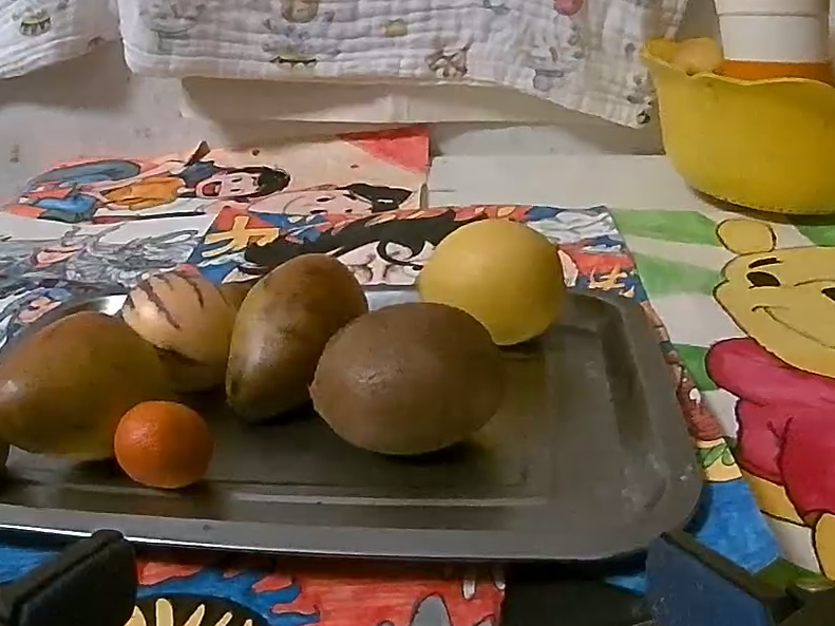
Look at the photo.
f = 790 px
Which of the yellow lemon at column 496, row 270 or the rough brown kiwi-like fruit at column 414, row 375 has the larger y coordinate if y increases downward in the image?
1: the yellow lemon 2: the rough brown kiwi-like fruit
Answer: 2
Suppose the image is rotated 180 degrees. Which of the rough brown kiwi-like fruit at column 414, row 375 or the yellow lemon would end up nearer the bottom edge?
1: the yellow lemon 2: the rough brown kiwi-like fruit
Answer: 1
